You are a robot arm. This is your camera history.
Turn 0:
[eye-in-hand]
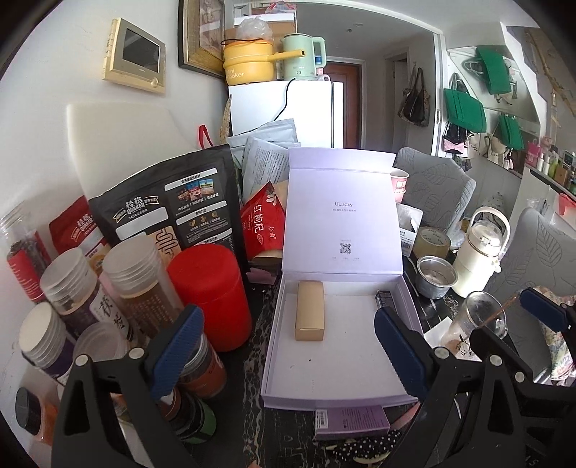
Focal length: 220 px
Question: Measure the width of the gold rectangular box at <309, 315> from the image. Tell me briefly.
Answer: That'd be about 4.4cm.

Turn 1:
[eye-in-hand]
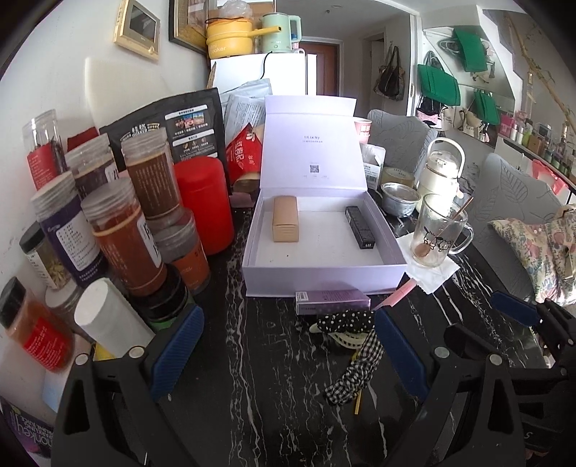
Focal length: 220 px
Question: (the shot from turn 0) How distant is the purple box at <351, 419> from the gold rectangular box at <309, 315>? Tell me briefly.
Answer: roughly 17.2cm

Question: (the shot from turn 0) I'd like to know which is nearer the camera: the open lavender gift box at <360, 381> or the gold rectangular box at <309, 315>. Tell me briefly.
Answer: That would be the open lavender gift box.

